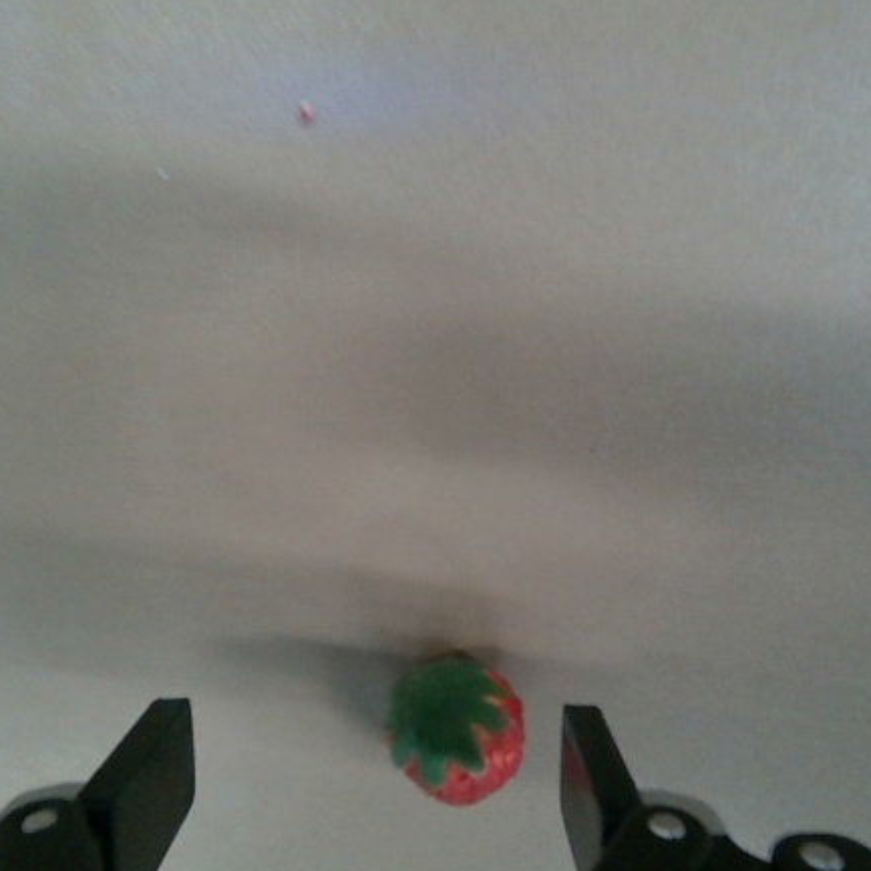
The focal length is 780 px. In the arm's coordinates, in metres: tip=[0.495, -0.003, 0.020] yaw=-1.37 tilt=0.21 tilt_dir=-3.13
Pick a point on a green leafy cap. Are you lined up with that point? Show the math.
Green leafy cap: at (455, 727)
Going straight down, the gripper lands at: (388, 689)
Offset right in the picture ~ 0.016 m
Offset up in the picture ~ -0.001 m
Picture right, in the arm's axes = (cos(yaw), sin(yaw)) = (cos(-1.37), sin(-1.37)) = (0.199, -0.980)
Picture up, in the arm's axes = (-sin(yaw), cos(yaw)) = (0.980, 0.199)
Move = offset right * picture right + offset up * picture up = 0.016 * (0.199, -0.980) + (-0.001) * (0.980, 0.199) = (0.002, -0.016) m
New position = tip + move = (0.495, -0.003) + (0.002, -0.016) = (0.497, -0.019) m
Length of the move = sqrt(0.002**2 + (-0.016)**2) = 0.016 m
Lined up (within 0.02 m)? 0.016 < 0.02, so yes
